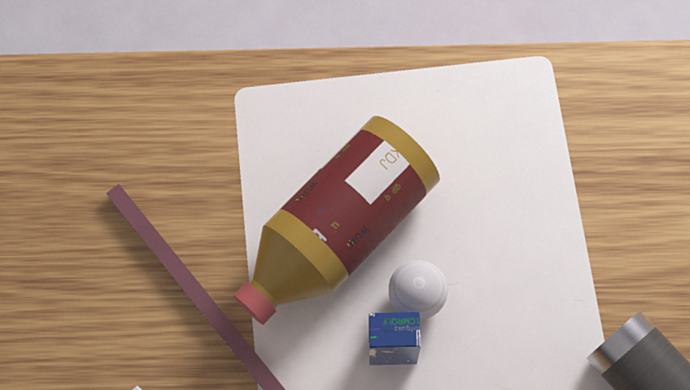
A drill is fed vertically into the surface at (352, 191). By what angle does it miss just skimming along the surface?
roughly 86 deg
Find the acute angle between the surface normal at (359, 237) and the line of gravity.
roughly 49 deg
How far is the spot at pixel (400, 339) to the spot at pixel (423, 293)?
roughly 0.048 metres
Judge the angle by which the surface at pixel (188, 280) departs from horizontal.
roughly 0 deg
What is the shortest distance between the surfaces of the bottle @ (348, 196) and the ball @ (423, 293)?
roughly 0.021 metres
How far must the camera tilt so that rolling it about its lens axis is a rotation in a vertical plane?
roughly 71 deg
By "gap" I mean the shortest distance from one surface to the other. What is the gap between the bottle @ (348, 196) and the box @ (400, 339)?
roughly 0.034 metres
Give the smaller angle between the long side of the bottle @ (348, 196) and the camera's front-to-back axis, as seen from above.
roughly 47 deg
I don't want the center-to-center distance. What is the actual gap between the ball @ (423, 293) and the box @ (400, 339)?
roughly 0.005 metres
